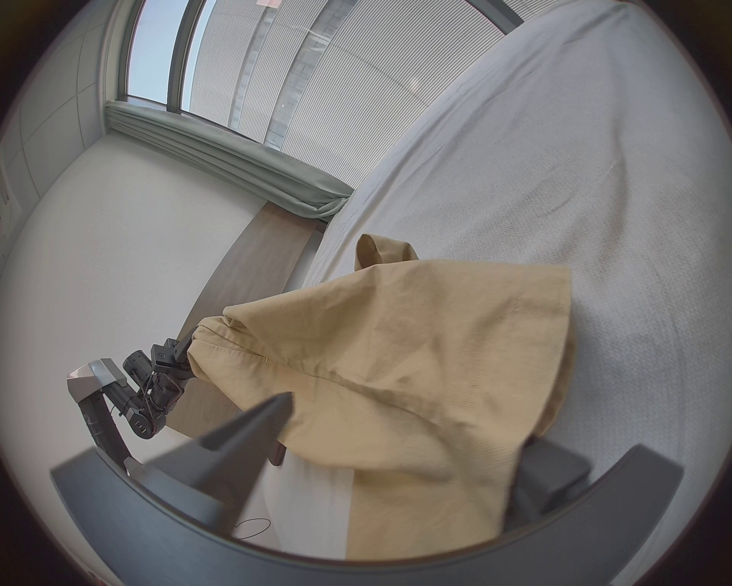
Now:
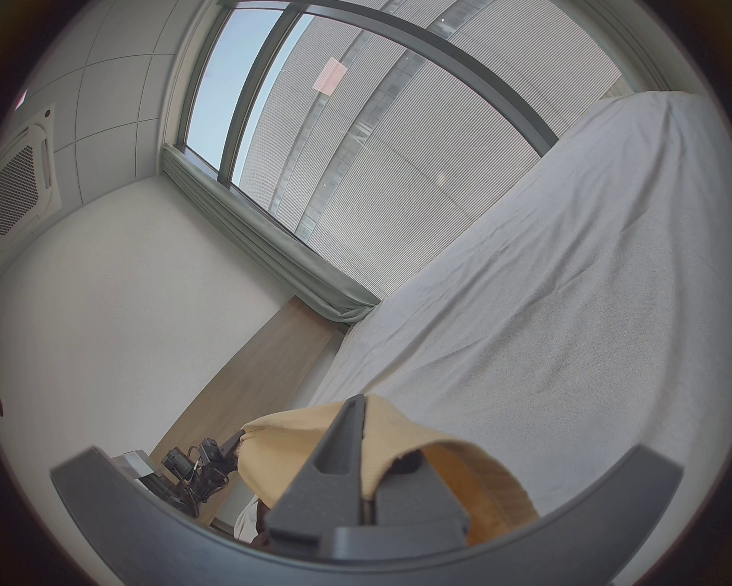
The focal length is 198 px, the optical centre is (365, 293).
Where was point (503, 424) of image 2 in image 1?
[476, 168]
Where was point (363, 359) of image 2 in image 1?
[342, 231]
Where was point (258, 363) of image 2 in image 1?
[242, 269]
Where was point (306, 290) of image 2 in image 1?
[277, 191]
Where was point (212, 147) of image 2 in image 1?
[156, 84]
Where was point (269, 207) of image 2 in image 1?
[229, 122]
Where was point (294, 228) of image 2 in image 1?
[255, 134]
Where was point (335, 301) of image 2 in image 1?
[309, 198]
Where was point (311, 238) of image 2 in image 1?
[275, 140]
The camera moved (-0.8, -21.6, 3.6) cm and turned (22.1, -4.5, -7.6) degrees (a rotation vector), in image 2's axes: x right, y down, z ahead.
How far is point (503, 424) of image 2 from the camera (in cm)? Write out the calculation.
In image 1: (476, 168)
Lens distortion: too large to triangulate
Depth by eye ~ 19.1 cm
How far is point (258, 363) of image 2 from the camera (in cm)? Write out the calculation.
In image 1: (242, 269)
Lens distortion: too large to triangulate
Depth by eye ~ 99.1 cm
